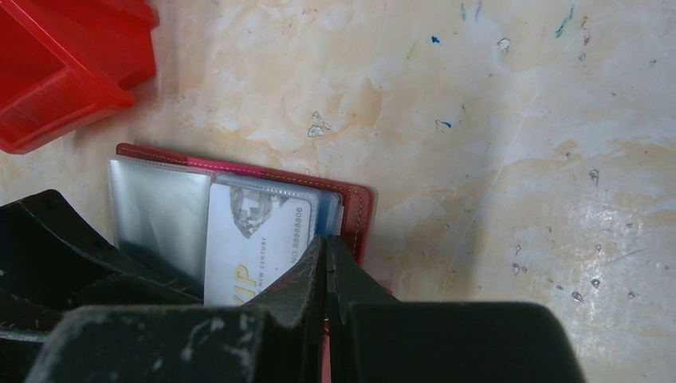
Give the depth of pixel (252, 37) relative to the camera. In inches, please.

6.9 inches

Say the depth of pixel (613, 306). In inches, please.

4.6 inches

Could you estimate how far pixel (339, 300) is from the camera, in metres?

0.079 metres

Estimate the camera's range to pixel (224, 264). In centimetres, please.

16.4 centimetres

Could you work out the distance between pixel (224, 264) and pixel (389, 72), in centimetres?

11.6 centimetres

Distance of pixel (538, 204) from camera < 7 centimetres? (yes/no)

no

